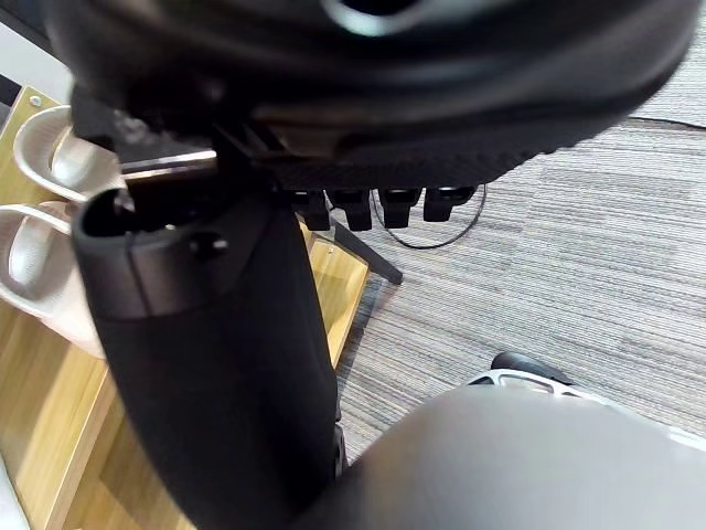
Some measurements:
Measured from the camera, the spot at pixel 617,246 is 20.7 inches away.
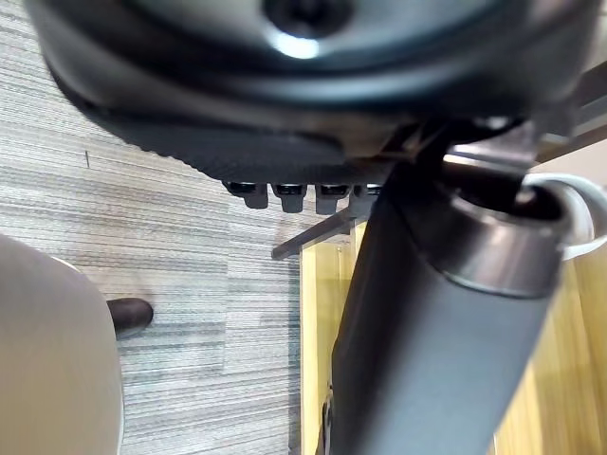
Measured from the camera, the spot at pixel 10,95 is 18.1 inches away.
